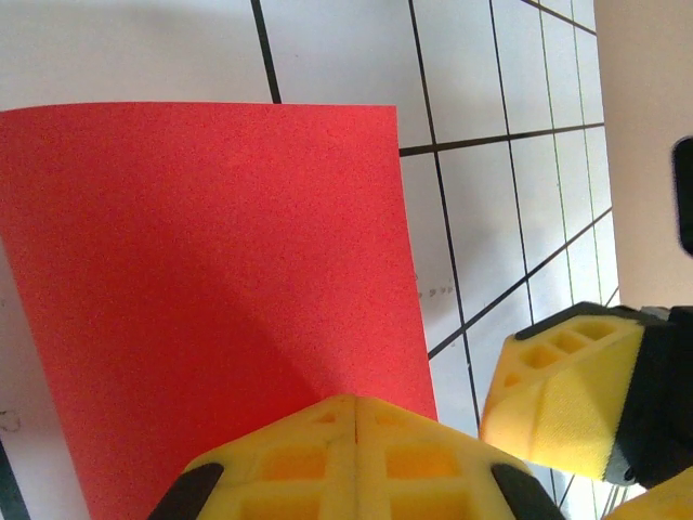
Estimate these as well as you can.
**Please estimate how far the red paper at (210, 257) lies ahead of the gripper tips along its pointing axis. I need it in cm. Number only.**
2.9

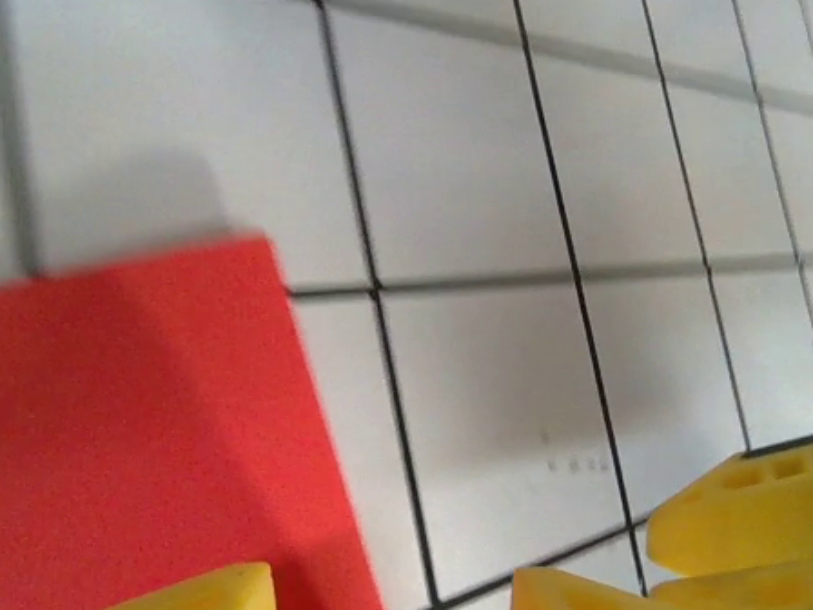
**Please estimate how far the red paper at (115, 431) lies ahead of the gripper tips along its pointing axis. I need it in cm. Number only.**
7.6

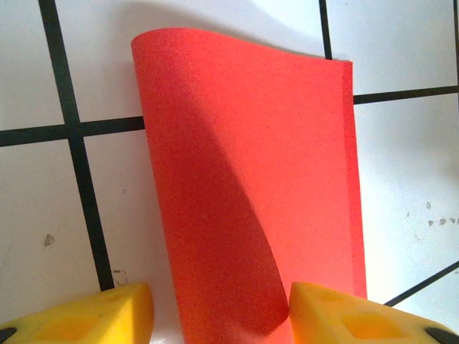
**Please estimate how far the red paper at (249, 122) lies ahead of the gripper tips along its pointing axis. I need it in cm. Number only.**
3.2

